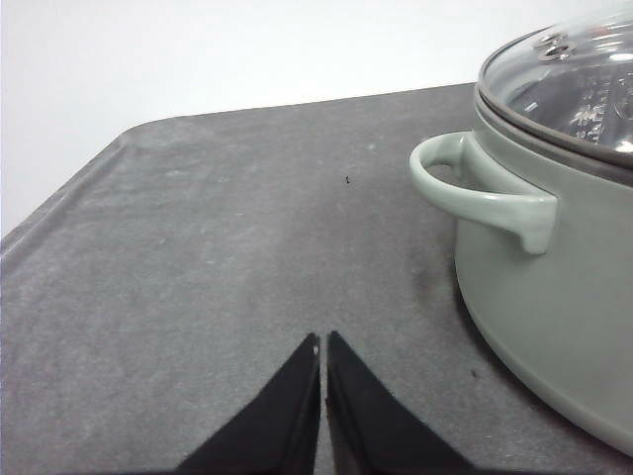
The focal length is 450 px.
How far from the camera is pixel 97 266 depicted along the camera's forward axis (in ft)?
1.286

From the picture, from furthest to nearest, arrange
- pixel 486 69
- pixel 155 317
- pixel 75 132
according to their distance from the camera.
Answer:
pixel 75 132, pixel 155 317, pixel 486 69

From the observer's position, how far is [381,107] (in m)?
0.665

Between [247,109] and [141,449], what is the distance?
0.589 m

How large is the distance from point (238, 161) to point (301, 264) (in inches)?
9.66

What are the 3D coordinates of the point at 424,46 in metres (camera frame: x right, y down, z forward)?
(0.142, -0.285, 0.674)

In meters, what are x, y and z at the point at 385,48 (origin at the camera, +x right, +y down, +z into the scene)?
(0.084, -0.282, 0.676)

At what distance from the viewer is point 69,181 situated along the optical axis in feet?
1.874

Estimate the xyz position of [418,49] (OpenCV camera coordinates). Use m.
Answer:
(0.134, -0.280, 0.677)

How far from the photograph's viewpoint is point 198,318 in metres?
0.321

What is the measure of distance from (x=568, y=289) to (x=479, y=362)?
0.102 metres

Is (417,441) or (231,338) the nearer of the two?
(417,441)

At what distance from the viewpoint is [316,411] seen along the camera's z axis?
0.104m

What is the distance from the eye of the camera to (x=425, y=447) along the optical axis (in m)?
0.074

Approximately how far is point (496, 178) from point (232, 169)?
15.78 inches

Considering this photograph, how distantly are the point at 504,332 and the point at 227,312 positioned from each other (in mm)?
189

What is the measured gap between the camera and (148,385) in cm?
27.5

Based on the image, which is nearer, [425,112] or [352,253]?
[352,253]

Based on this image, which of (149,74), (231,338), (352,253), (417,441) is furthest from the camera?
(149,74)

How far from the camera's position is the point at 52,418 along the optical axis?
0.863 ft

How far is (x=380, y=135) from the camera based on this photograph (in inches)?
22.47

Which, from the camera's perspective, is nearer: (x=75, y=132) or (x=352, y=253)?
(x=352, y=253)

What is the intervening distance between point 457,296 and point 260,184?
0.265 metres
